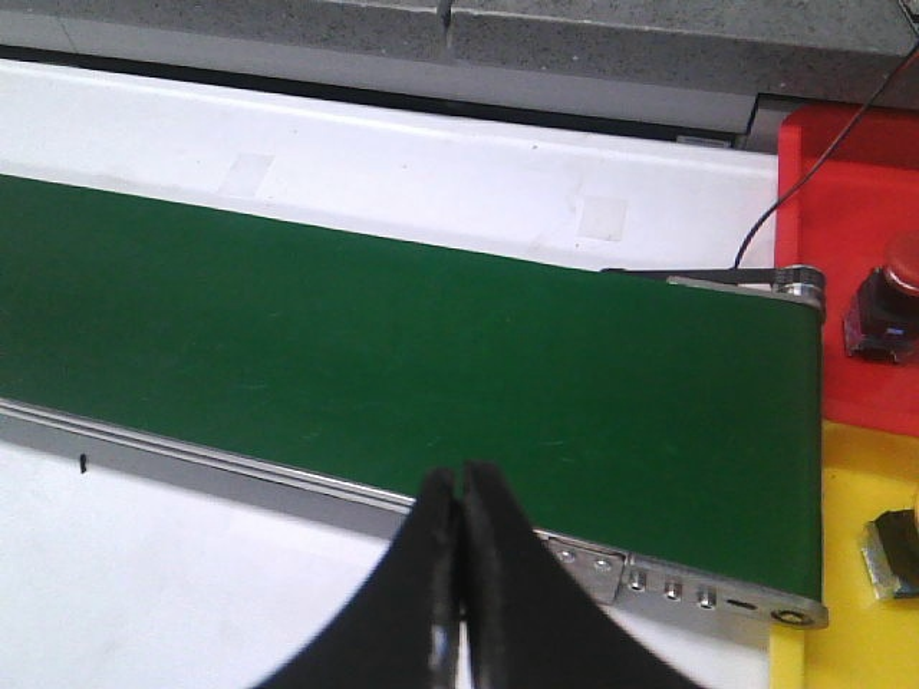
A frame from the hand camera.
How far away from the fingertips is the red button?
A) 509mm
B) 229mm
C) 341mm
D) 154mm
C)
